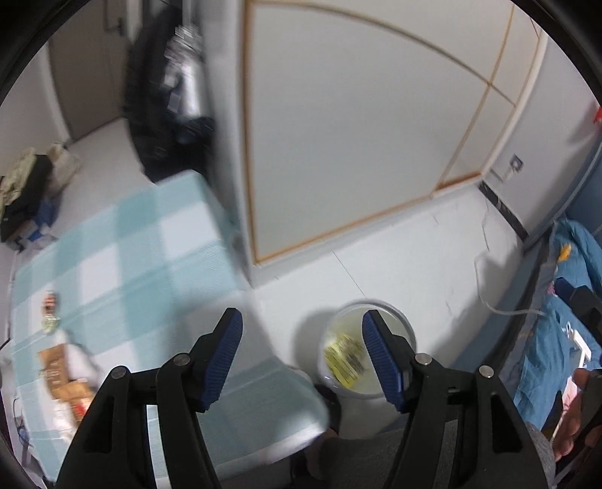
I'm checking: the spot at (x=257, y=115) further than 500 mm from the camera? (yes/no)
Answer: No
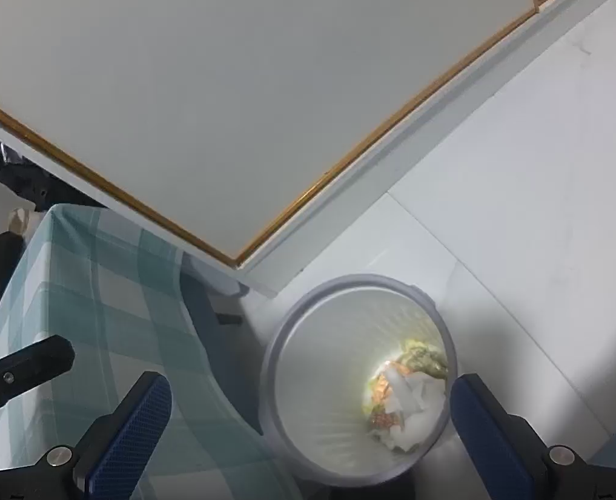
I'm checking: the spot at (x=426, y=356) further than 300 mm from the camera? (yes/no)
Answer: Yes
